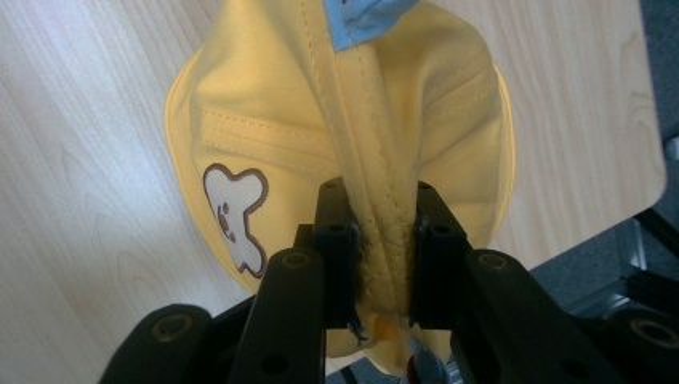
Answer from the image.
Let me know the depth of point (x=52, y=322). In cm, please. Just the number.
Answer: 24.4
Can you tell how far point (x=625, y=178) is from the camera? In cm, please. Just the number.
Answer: 34.1
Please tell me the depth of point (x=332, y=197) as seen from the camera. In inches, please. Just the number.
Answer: 3.7
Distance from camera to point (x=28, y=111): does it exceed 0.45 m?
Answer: no
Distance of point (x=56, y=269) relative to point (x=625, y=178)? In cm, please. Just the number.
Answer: 49.3
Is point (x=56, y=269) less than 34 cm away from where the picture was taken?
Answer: yes
